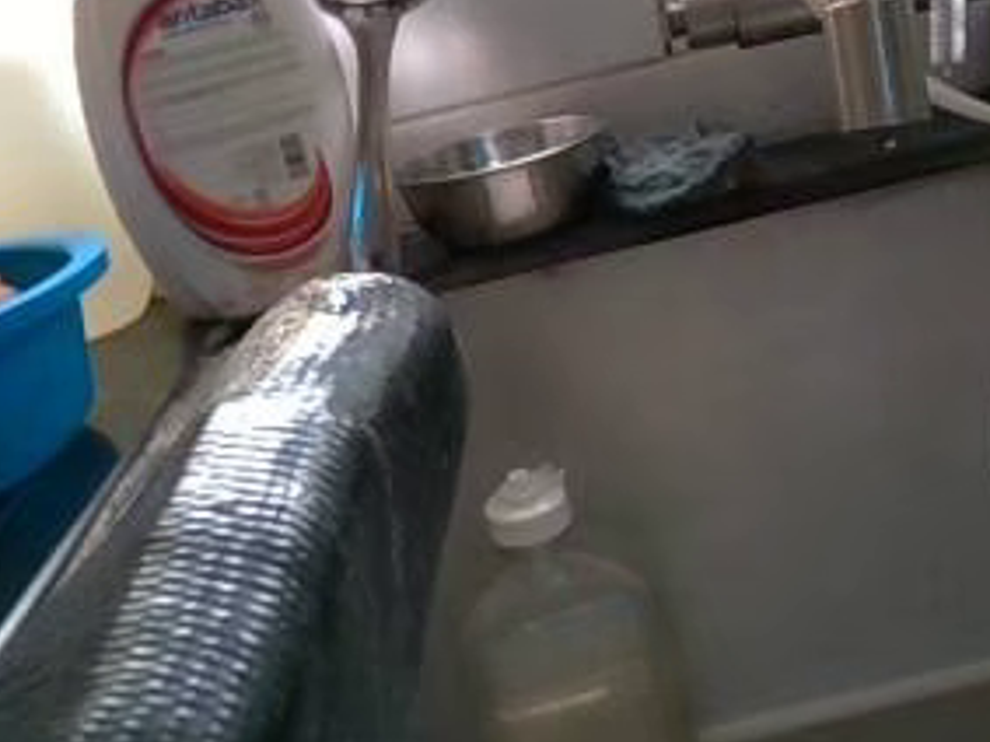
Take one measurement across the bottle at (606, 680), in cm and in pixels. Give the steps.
Real size ≈ 7.5 cm
Edges: (480, 711), (677, 664)
Size in the image = √((677 - 480)² + (711 - 664)²) = 203 px
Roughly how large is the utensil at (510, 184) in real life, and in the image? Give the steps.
Real size ≈ 7.6 cm
Edges: (412, 211), (605, 158)
Size in the image = √((605 - 412)² + (211 - 158)²) = 200 px
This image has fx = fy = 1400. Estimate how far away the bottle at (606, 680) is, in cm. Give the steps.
Depth = focal length · real size / size in the image = 1400 · 7.5 / 203 = 51.7 cm
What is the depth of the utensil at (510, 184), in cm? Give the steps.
Depth = focal length · real size / size in the image = 1400 · 7.6 / 200 = 53.2 cm
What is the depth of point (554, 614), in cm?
49.2
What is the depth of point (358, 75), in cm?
53.3
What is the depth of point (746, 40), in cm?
53.1
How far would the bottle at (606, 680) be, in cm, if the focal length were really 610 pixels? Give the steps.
Depth = focal length · real size / size in the image = 610 · 7.5 / 203 = 22.5 cm
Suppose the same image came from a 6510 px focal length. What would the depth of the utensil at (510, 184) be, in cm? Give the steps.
Depth = focal length · real size / size in the image = 6510 · 7.6 / 200 = 247.4 cm
